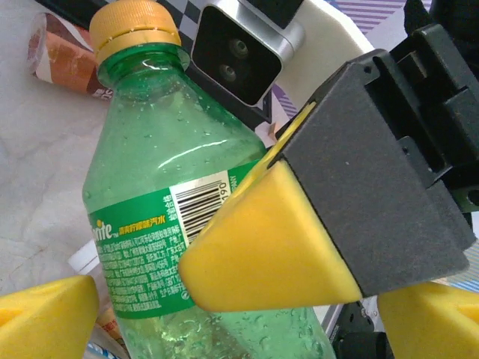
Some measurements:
Distance from the claw tips to the green bottle at x=172, y=156 is estimated at 4.7 cm.
